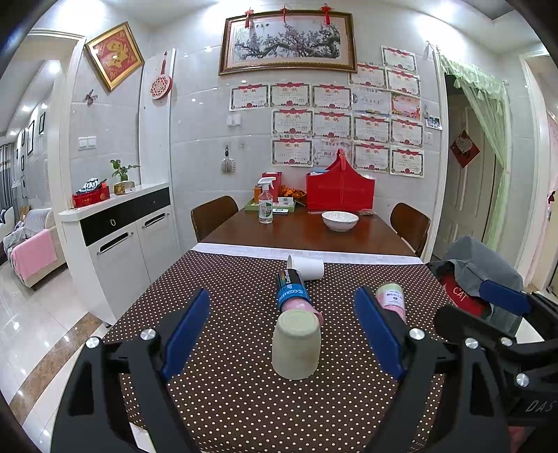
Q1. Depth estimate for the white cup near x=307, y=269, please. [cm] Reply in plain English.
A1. The distance from the camera to the white cup near x=307, y=269 is 53.4 centimeters.

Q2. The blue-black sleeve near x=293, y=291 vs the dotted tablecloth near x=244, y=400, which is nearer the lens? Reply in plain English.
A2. Looking at the blue-black sleeve near x=293, y=291 and the dotted tablecloth near x=244, y=400, the camera sits closer to the dotted tablecloth.

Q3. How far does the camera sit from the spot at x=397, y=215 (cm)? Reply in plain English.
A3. The distance from the camera to the spot at x=397, y=215 is 120.4 centimeters.

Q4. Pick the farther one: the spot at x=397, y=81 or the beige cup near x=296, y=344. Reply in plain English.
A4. Comparing the spot at x=397, y=81 with the beige cup near x=296, y=344, the object at greater depth is the spot at x=397, y=81.

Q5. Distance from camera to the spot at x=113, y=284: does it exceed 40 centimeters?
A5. yes

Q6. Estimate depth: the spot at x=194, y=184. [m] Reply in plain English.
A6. The depth of the spot at x=194, y=184 is 1.554 meters.

